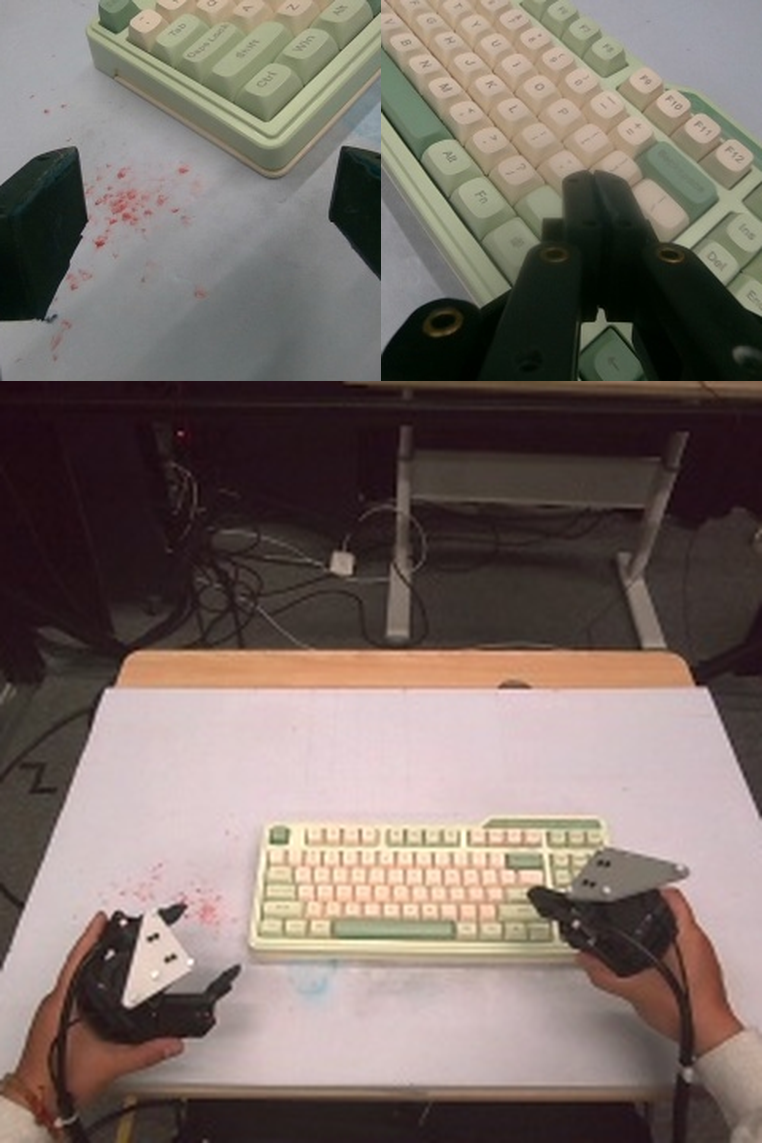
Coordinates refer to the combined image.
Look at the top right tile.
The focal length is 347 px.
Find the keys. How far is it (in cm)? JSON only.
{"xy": [545, 143], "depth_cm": 15.2}
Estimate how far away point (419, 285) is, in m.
0.14
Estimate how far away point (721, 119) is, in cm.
17.7
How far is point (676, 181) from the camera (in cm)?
14.8
